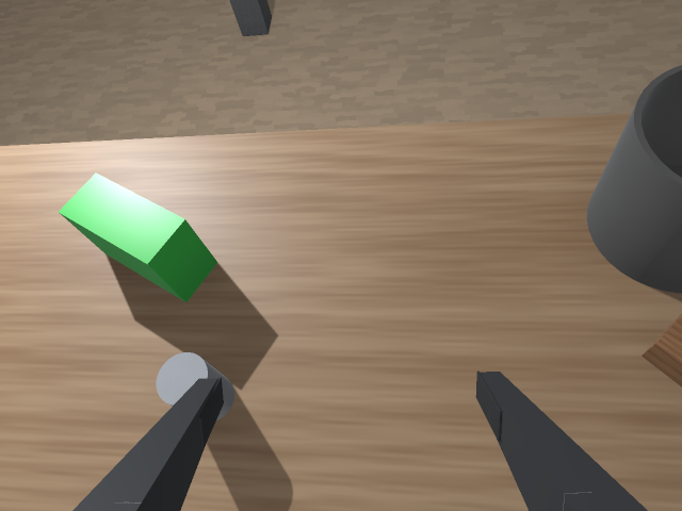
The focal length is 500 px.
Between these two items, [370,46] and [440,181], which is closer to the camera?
[440,181]

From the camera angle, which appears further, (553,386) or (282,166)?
(282,166)

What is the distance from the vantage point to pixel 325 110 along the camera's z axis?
4.547 ft

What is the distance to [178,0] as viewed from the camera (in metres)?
1.746

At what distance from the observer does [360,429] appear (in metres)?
0.255

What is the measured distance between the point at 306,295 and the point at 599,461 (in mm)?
169

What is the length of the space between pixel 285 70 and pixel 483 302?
136.1 cm

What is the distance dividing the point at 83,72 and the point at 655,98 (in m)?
1.769

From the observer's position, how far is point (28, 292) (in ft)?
1.075

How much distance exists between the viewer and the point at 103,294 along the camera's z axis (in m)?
0.318

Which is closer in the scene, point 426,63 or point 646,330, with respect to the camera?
point 646,330

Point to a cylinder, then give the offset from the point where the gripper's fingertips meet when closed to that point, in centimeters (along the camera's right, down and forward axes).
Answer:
(185,376), offset (-7.7, 1.8, 8.9)

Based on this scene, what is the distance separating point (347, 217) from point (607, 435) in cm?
18.2

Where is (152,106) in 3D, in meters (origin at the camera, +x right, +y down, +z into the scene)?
(-0.558, -0.441, 1.497)

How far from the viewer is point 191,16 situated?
1.690m

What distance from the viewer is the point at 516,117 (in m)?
1.275

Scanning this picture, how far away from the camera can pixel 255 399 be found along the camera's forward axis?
0.888 ft

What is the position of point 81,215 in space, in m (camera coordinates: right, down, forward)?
(-0.147, -0.023, 0.287)

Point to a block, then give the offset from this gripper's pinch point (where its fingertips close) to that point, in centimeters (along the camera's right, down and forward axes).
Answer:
[141, 235], offset (-11.1, -5.1, 12.1)
